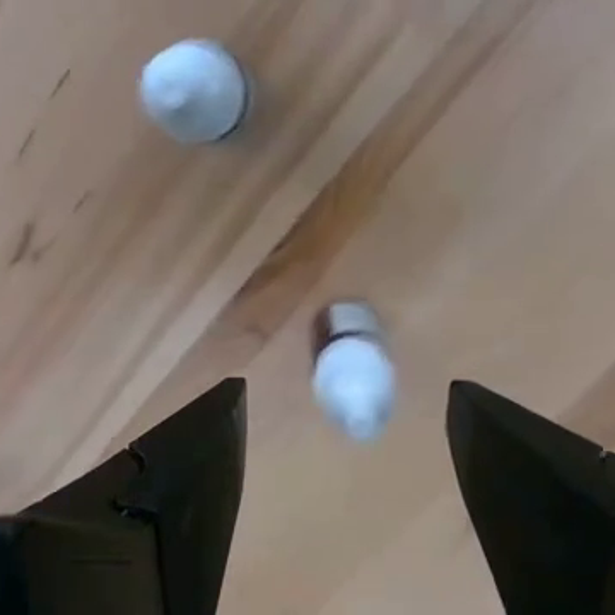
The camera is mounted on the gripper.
Measure how far the white-capped bottle seen at x=352, y=373 is from the gripper's fingertips. Give it in inches. Digits only.
0.5
